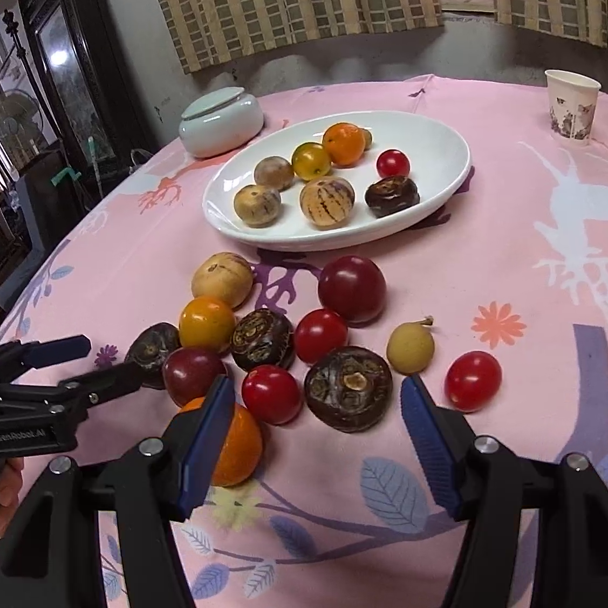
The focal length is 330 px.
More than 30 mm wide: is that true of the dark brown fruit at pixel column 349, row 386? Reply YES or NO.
YES.
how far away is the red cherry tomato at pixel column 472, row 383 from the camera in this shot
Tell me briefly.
The camera is 138 mm from the red cherry tomato at pixel column 472, row 383.
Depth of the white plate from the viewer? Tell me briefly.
289 mm from the camera.
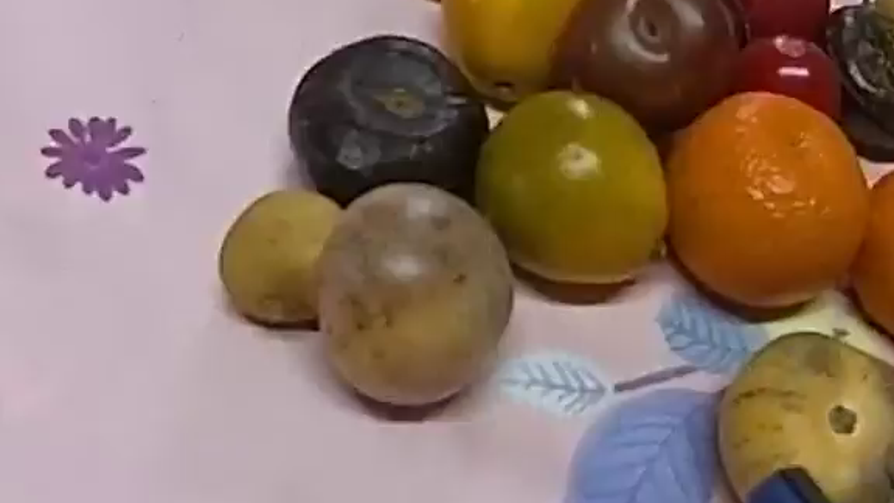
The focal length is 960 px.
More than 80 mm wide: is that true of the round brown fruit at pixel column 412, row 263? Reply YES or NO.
NO.
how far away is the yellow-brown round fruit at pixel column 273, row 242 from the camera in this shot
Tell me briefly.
The camera is 189 mm from the yellow-brown round fruit at pixel column 273, row 242.
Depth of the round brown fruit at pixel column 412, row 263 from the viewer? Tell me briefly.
163 mm from the camera.
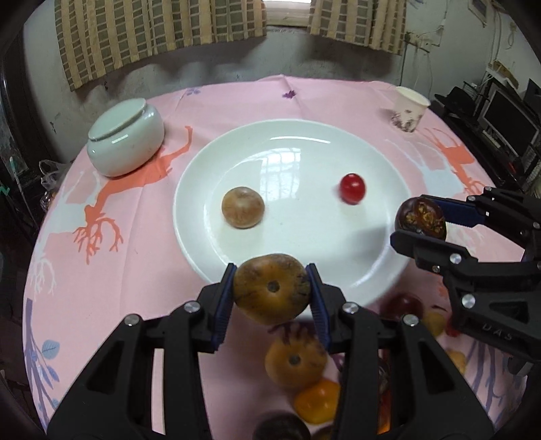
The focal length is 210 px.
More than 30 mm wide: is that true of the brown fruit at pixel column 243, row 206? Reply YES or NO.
YES.
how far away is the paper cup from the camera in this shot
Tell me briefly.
The camera is 271 mm from the paper cup.
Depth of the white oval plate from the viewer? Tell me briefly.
258 mm from the camera.
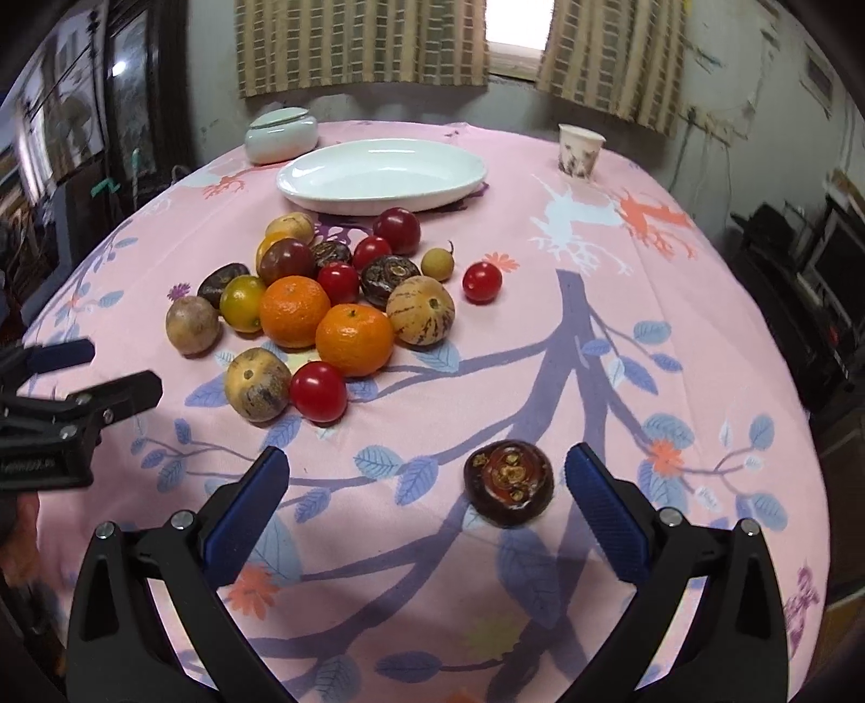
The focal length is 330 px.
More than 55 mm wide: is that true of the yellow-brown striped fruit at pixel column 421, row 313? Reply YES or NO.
NO.
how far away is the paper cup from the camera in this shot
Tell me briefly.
The camera is 380 mm from the paper cup.
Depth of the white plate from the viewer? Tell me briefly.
384 mm from the camera.
